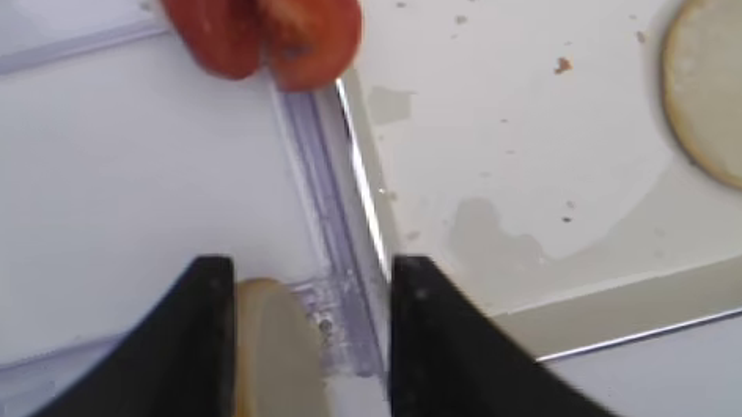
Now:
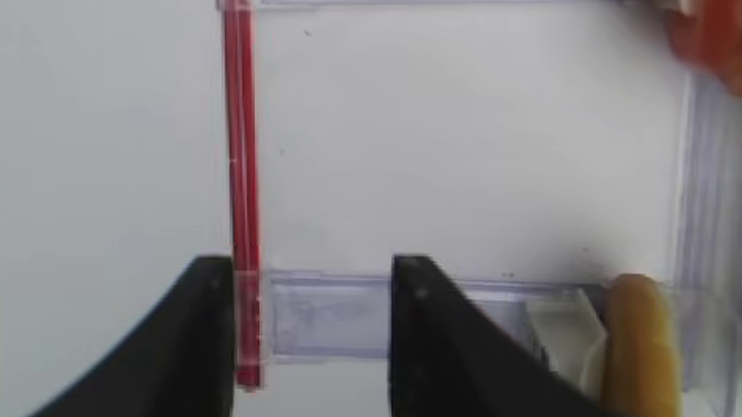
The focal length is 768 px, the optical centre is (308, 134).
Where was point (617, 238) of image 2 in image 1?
[260, 247]
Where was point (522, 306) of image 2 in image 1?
hidden
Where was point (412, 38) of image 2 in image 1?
[4, 110]
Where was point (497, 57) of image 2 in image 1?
[91, 107]
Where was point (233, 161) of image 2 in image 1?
out of view
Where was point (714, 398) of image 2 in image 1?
hidden
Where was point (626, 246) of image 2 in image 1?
[271, 252]
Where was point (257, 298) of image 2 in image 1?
out of view
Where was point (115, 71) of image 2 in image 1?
out of view
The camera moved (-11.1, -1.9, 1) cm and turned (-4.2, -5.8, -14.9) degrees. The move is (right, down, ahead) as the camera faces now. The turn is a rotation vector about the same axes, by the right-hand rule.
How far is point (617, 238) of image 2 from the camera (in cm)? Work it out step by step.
Match in image 1: (260, 247)
Lens distortion: small
With the camera's turn undone = (260, 247) rotated by (4.2, 5.8, 14.9) degrees = (317, 184)
Shift in x = 317 - 617 = -300 px
Pixels from centre = 317 - 308 = 9 px
Depth = (focal length · move right - pixels from centre · move ahead) / shift = (768 · (-11.1) - 9 · 1) / (-300) = (-8524.8 - 9) / (-300) = -8533.8 / (-300) = 28.4 cm
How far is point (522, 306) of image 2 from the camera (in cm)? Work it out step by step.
Match in image 1: hidden, so can't triangulate
Depth by eye ≈ 29.6 cm
